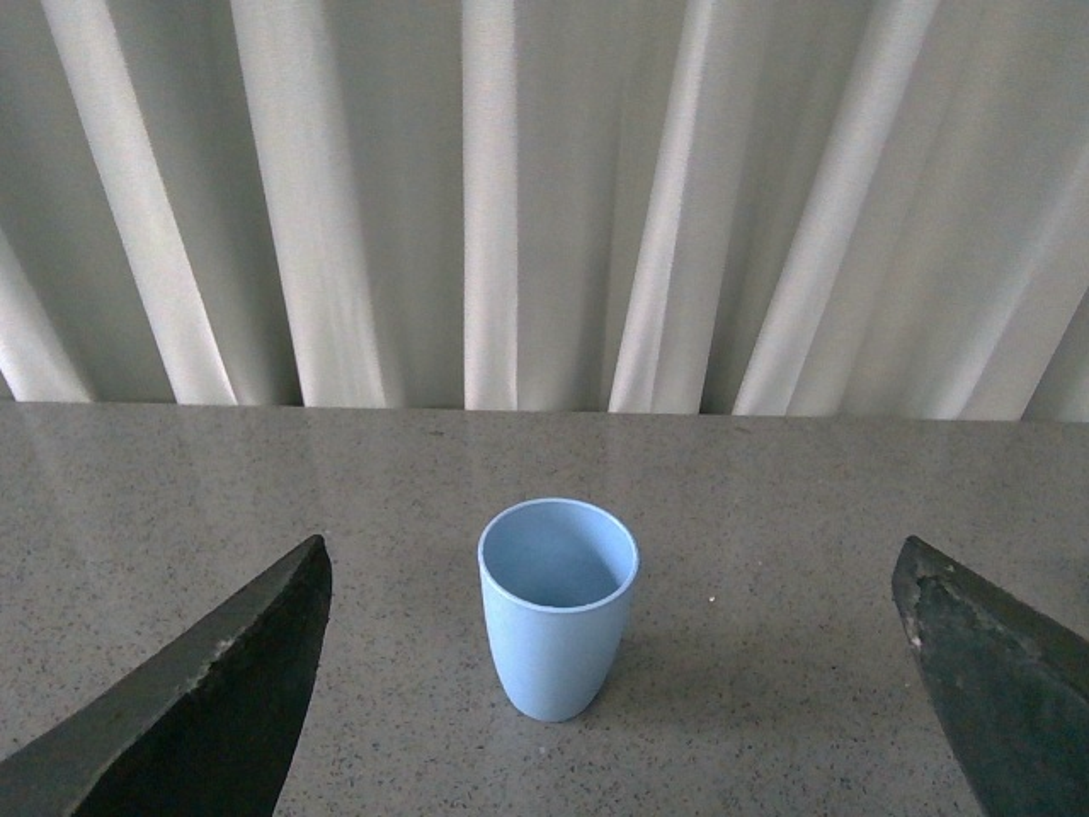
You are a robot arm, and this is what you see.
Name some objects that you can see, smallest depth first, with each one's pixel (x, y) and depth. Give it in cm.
1. light blue cup: [558, 576], 39.2 cm
2. white curtain: [739, 206], 55.1 cm

